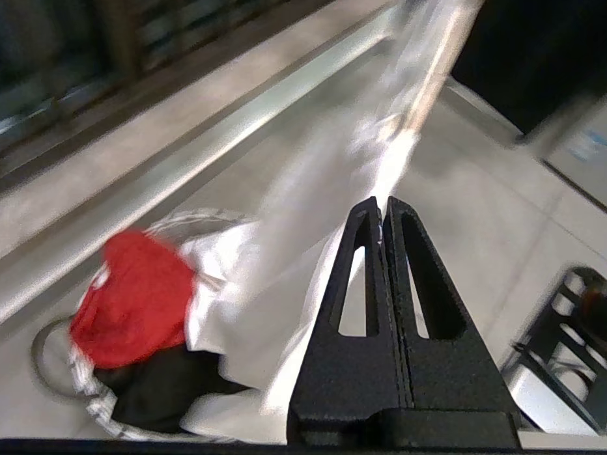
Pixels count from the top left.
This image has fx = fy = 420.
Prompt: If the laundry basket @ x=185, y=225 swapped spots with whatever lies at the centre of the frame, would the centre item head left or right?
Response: left

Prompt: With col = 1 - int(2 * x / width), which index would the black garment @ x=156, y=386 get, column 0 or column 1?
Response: column 1

